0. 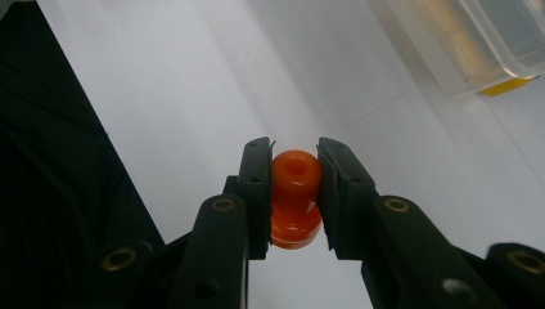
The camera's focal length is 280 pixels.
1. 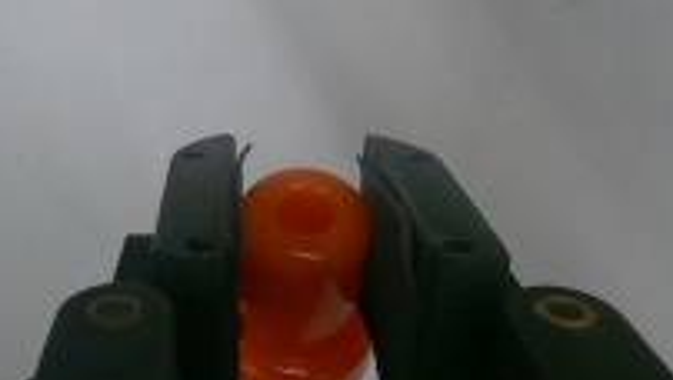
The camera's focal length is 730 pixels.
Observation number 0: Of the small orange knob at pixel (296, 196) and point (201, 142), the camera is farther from point (201, 142).
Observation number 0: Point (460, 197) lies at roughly 26.7 cm from the camera.
